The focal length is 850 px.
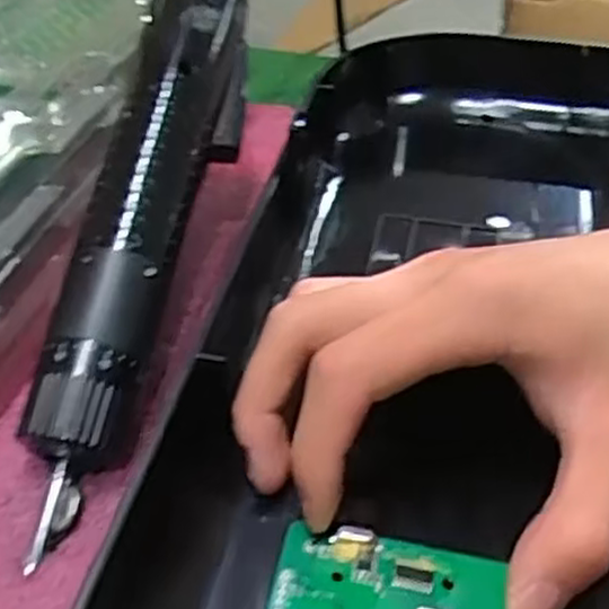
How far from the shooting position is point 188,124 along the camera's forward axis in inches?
11.65

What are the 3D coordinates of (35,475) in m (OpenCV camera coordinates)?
(-0.083, 0.052, 0.261)

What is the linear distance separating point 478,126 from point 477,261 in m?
0.195

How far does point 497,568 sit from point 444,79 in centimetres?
25.5

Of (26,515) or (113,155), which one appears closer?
(26,515)

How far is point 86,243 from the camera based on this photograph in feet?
0.887

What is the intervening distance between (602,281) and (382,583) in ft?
0.327

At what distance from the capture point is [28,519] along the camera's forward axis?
9.94 inches

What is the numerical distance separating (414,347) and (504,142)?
0.703ft

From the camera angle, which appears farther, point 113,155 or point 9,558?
point 113,155

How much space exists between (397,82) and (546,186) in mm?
87

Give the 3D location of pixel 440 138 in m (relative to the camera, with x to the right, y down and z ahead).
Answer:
(0.067, -0.082, 0.418)

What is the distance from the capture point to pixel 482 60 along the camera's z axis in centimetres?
40.7

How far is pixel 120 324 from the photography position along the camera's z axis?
26.1 cm

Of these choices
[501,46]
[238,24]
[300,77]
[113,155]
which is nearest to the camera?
[113,155]

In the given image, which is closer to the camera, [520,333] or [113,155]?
[520,333]

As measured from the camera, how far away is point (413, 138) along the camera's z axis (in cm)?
41.5

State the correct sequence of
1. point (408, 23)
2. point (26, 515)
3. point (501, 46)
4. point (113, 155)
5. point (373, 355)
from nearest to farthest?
point (373, 355) → point (26, 515) → point (113, 155) → point (501, 46) → point (408, 23)

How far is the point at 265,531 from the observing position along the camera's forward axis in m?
0.241

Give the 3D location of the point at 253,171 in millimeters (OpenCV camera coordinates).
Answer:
(-24, -61, 390)

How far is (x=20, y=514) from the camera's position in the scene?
25.3cm

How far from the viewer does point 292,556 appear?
23.4cm

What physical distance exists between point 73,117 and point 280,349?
0.142 metres
